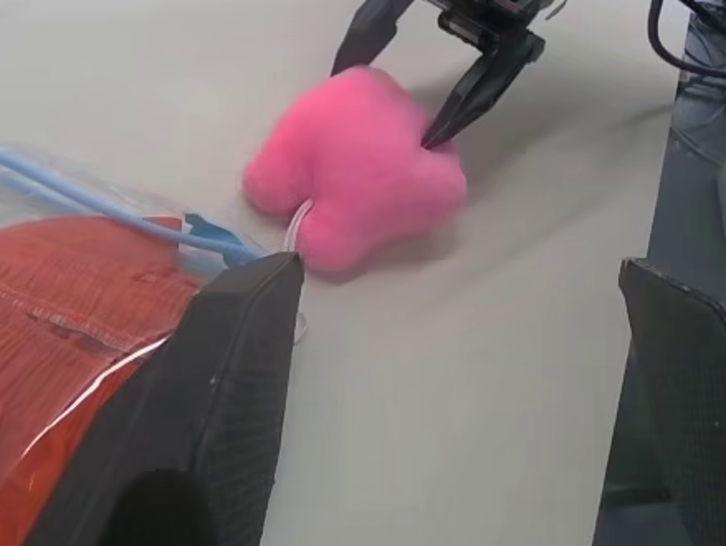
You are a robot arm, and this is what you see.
### What is the range offset of the spot at (485, 70) behind the spot at (267, 409)?
a) 41 cm
b) 22 cm
b

### How far off is the spot at (138, 295) from whoever took this picture?
a) 67 cm
b) 15 cm
c) 41 cm
d) 25 cm
d

### Find the depth of the spot at (323, 282).
a) 7 cm
b) 3 cm
c) 30 cm
d) 14 cm
c

### the camera and the spot at (391, 81) less than 50 cm apart?
a) No
b) Yes
b

### Need the farther of the spot at (493, 247) and the spot at (57, 252) from the camera.
a) the spot at (493, 247)
b) the spot at (57, 252)
a

